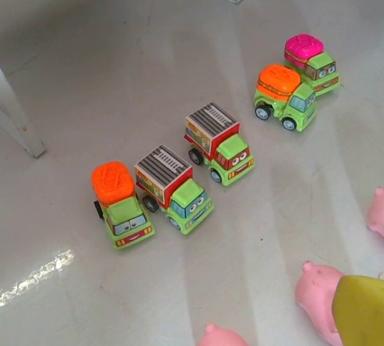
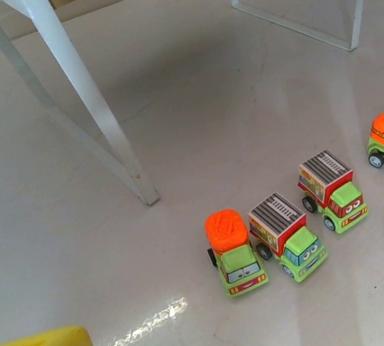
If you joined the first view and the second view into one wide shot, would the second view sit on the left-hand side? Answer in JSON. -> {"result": "yes"}
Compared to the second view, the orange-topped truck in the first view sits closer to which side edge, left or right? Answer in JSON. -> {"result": "left"}
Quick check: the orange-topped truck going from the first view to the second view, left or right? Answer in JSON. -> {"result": "right"}
